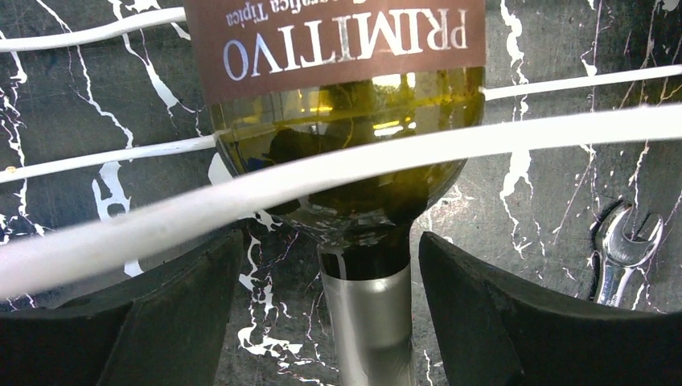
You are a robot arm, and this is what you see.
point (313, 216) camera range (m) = 0.085
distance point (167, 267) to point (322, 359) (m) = 0.105
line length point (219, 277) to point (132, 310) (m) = 0.051
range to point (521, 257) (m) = 0.177
